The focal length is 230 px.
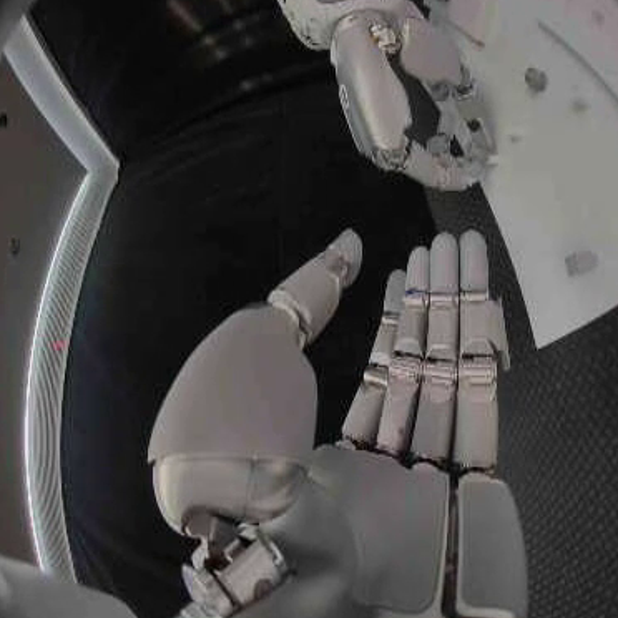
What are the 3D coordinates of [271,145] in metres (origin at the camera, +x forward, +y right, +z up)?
(0.942, -0.182, 0.606)

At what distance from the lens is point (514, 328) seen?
179 mm

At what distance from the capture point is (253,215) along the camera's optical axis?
2.700 ft

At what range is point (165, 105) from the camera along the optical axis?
1.047 m

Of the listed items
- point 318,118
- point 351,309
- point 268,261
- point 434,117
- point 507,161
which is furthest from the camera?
point 318,118

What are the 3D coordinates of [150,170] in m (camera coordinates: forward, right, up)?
(1.138, -1.013, 0.697)

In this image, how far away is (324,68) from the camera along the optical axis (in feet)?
3.338

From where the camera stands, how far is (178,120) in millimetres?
1139

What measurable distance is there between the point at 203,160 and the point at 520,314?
51.59 inches

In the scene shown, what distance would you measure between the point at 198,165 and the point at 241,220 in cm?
49.2

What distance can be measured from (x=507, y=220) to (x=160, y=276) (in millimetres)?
1069

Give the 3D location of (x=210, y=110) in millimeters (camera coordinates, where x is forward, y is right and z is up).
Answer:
(1138, -634, 984)

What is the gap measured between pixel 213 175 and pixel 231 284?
530 mm

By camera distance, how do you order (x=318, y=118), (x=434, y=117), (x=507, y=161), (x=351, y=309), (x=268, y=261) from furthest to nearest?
(x=318, y=118) > (x=268, y=261) > (x=351, y=309) > (x=434, y=117) > (x=507, y=161)

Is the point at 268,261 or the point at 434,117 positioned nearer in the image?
the point at 434,117

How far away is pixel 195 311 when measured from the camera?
74.8 cm

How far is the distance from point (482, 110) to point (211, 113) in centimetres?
151.1

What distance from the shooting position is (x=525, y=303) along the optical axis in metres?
0.153

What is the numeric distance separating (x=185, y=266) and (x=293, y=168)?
53.4 cm

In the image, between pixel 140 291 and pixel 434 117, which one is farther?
pixel 140 291

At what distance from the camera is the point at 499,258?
0.639 feet

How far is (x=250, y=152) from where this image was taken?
3.145ft

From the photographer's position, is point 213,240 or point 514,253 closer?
point 514,253
